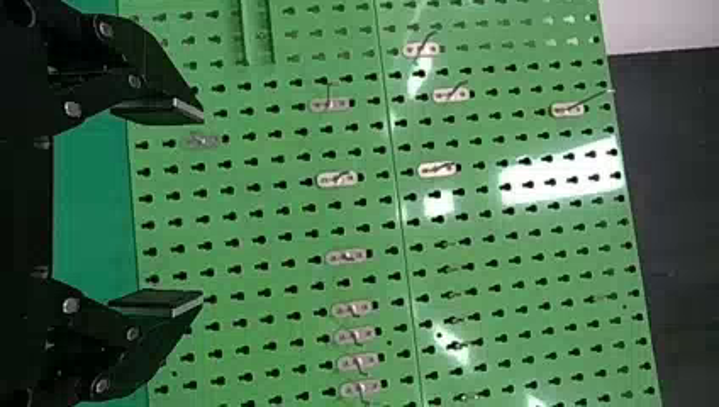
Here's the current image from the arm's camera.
[request] Tell me whether the spot at 685,129 is closer to the camera than the spot at 490,189. Yes or no?
[reply] No.
[request] Does the gap between the lens and the spot at 623,58 exceed 31 inches? Yes or no?
[reply] Yes.
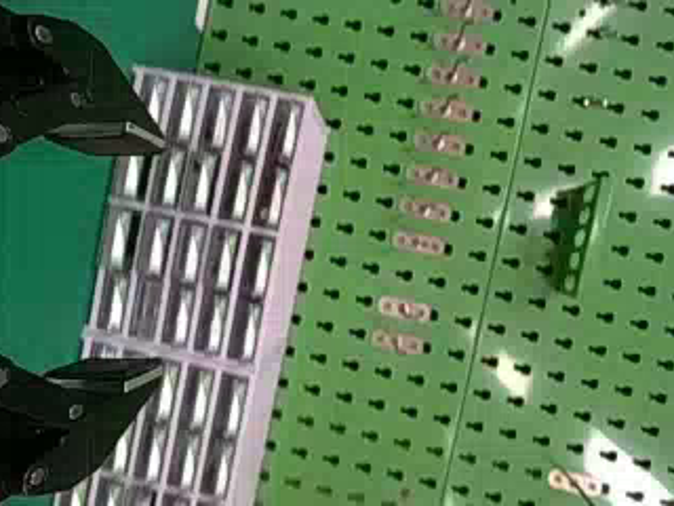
[request] Tell me whether the spot at 443,401 is closer to the camera than the spot at 83,283. Yes or no?
[reply] No.
[request] Does the gap between the lens and the spot at 32,262 exceed 40 inches? Yes or no?
[reply] No.
